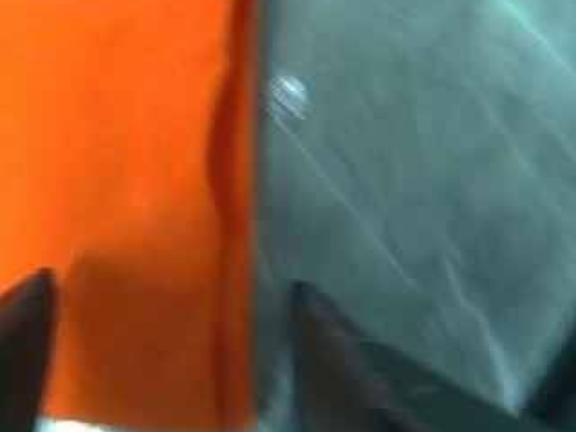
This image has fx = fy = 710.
Q1. More than 23 cm between the camera and the point at <432, 306>?
Options: Yes | No
A1. No

Q2. how far is it the point at <241, 382> to the point at <432, 306>
Options: 4.4 cm | 17.1 cm | 8.7 cm
A2. 4.4 cm

Q3. Measure how far the point at <118, 111> and the point at <241, 165> are from each other.
Options: 1.4 cm | 0.6 cm | 0.3 cm | 3.0 cm
A3. 3.0 cm

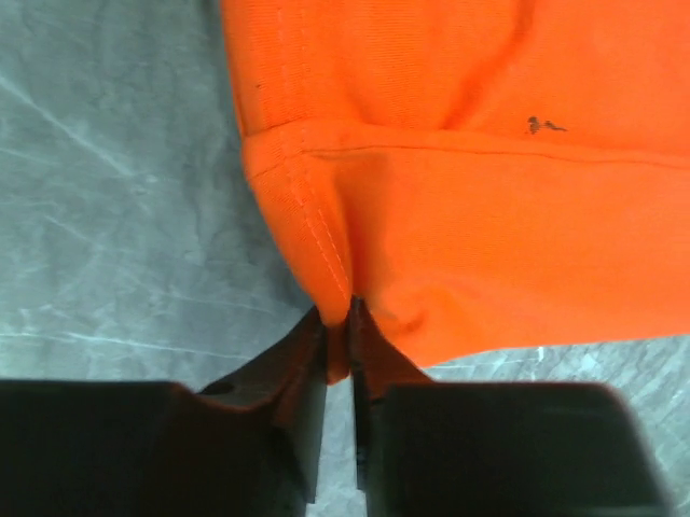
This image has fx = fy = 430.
Q4. More than 5 cm between the camera and the point at <199, 254>?
Options: No | Yes
A4. Yes

Q5. how far is it the point at <619, 212> to the point at <453, 217>
Options: 10.8 cm | 6.7 cm
A5. 6.7 cm

Q6. Measure how far the point at <674, 131> and the point at <31, 252> are from each other.
Options: 20.4 cm | 83.0 cm | 167.2 cm | 41.2 cm
A6. 20.4 cm

